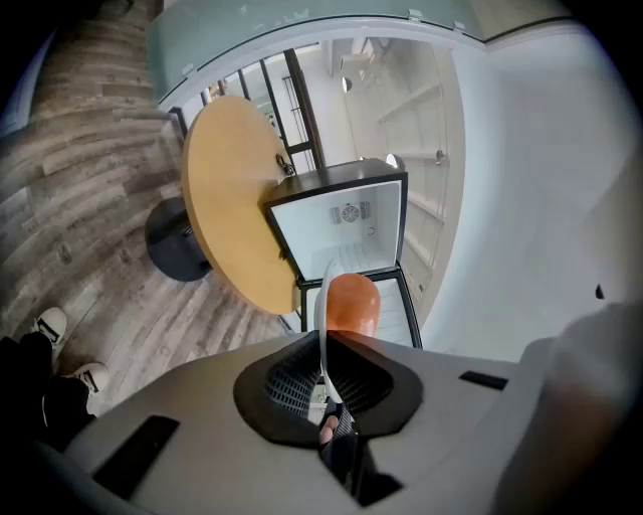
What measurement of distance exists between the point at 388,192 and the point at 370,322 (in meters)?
0.518

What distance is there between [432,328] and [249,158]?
3493 millimetres

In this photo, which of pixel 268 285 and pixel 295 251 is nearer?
pixel 268 285

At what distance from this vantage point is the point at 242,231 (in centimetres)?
37.3

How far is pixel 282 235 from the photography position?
534mm

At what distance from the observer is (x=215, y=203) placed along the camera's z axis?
0.282 meters

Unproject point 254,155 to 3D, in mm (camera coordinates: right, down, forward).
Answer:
(-247, -369, 467)

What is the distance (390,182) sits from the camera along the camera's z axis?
1.326ft

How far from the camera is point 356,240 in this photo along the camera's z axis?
0.801m

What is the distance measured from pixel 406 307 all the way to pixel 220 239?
635 mm

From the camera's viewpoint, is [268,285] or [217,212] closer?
[217,212]

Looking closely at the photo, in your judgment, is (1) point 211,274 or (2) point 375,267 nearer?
(2) point 375,267

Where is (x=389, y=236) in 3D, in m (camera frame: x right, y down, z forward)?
(0.286, -0.083, 0.612)

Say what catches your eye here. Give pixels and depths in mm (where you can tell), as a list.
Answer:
- food (352, 303): 118 mm
- plate (323, 312)

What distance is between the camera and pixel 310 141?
888 millimetres

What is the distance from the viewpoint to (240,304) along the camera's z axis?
4.059 ft

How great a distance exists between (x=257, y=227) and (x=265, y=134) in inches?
20.00

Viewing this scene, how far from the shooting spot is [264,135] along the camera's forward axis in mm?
565
